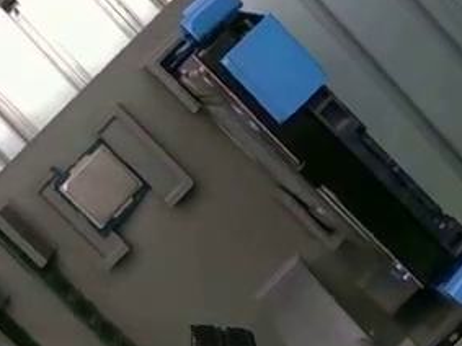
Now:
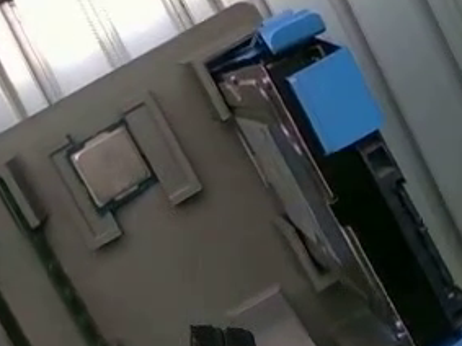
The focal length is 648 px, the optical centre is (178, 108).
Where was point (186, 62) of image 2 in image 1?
[143, 66]
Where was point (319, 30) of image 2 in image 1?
[237, 5]
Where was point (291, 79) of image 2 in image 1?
[224, 60]
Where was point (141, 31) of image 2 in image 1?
[95, 48]
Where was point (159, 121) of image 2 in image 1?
[135, 130]
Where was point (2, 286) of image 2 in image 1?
[31, 330]
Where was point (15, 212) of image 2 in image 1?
[20, 257]
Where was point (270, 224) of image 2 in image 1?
[271, 199]
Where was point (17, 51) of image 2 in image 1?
out of view
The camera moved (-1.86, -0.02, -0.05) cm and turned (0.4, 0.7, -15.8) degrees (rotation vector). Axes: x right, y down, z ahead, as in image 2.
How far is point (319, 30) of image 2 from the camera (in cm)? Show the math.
Same point in image 1: (237, 5)
Lens distortion: small
Corrected for the turn = (237, 5) rotated by (-0.4, -0.7, 15.8) degrees = (254, 29)
Shift in x = 254 − 319 = -65 px
Pixels from centre = 254 − 178 = 76 px
Depth = (focal length × move right − pixels from centre × move ahead) ÷ shift = (648 × (-1.86) − 76 × (-0.05)) ÷ (-65) = (-1205.28 − (-3.8)) ÷ (-65) = -1201.48 ÷ (-65) = 18.5 cm
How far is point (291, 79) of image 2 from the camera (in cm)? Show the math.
Same point in image 1: (224, 60)
Lens distortion: small
Corrected for the turn = (224, 60) rotated by (-0.4, -0.7, 15.8) degrees = (227, 78)
Shift in x = 227 − 291 = -64 px
Pixels from centre = 227 − 178 = 49 px
Depth = (focal length × move right − pixels from centre × move ahead) ÷ shift = (648 × (-1.86) − 49 × (-0.05)) ÷ (-64) = (-1205.28 − (-2.45)) ÷ (-64) = -1202.83 ÷ (-64) = 18.8 cm
